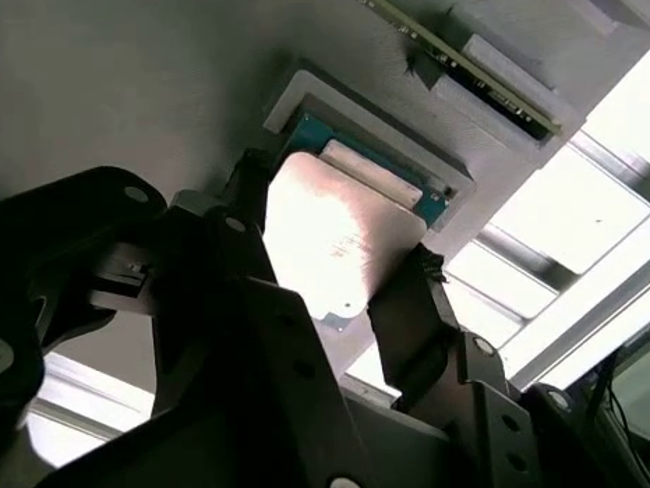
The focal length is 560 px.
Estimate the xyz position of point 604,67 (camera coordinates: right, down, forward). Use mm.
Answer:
(72, -46, 149)

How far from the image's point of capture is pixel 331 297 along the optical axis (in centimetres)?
15.5

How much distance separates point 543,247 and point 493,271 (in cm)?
1.8

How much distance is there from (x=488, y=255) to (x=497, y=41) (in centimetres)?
7.0

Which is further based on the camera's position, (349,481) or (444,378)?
(444,378)

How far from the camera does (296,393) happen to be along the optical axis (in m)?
0.072

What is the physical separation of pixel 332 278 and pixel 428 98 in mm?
54

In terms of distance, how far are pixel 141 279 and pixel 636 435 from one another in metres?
1.539

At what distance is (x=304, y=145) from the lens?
136 millimetres

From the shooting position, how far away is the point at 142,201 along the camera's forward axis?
0.340 ft

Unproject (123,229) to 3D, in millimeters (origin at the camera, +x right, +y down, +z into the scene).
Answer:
(-36, -3, 97)

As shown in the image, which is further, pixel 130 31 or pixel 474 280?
pixel 474 280

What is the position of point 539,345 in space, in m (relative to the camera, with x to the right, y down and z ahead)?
(0.079, 0.038, 0.208)

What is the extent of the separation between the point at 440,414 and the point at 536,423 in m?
0.019

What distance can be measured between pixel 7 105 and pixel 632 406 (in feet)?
4.590

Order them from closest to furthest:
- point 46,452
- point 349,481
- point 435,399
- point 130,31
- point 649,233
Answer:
point 349,481, point 435,399, point 130,31, point 649,233, point 46,452

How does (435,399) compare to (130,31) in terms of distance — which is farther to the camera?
(130,31)

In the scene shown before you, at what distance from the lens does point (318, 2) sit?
13.8 cm

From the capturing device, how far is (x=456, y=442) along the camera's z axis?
91mm

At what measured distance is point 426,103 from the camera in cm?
15.2

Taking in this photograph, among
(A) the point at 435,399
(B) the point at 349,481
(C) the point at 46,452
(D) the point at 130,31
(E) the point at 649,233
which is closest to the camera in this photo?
(B) the point at 349,481

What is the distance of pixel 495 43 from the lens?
14.5 cm

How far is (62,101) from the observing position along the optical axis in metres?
0.147
